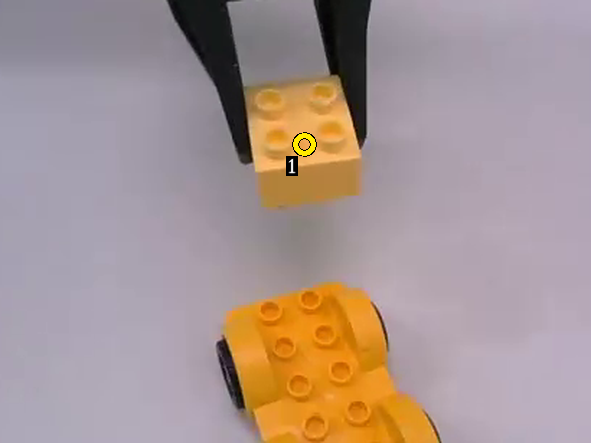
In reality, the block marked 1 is 3.2 centimeters wide.
